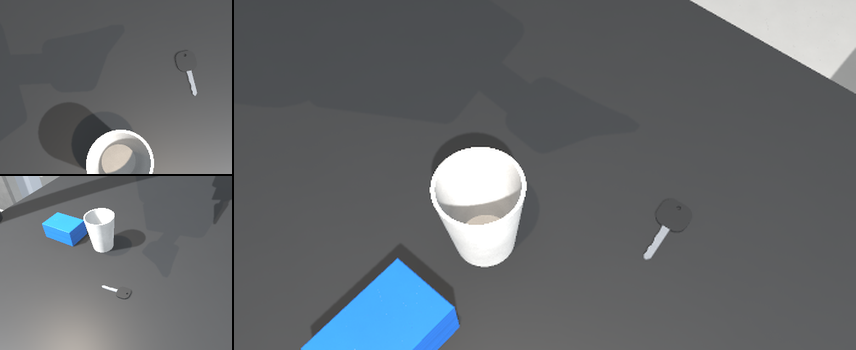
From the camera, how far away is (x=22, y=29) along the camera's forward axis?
47.3 cm

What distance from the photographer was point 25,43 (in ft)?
1.542

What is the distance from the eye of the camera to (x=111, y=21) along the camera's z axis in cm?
47.7

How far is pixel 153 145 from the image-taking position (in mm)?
449

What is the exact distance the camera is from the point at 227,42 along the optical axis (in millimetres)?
475

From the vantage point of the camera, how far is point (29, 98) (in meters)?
0.458
